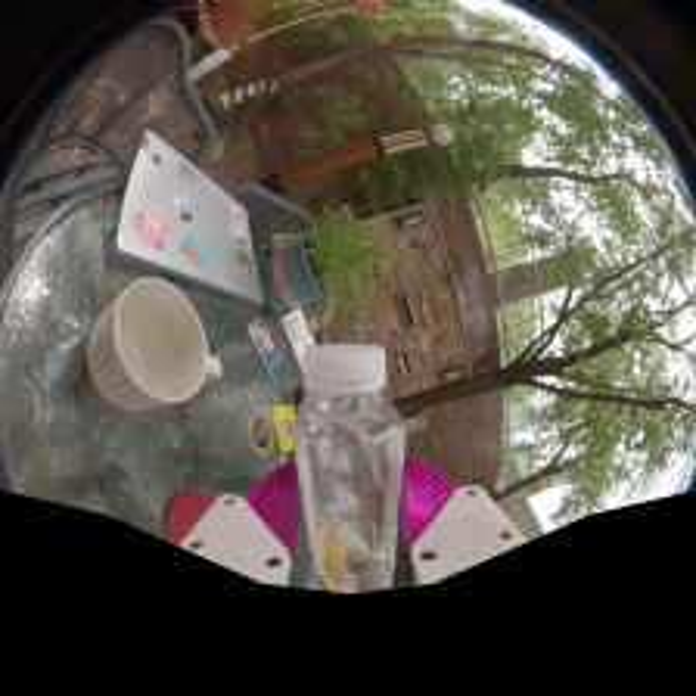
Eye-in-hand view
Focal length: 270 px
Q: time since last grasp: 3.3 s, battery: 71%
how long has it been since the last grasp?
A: 3.3 seconds
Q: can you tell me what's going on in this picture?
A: a gripper is holding a clear bottle by an outdoor glass table with a mug and a laptop on it, with trees and a building in the background.
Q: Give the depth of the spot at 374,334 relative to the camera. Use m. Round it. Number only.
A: 3.5
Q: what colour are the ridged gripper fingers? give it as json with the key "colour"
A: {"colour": "magenta"}
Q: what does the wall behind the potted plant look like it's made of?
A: it looks like it's made of stone or brick.
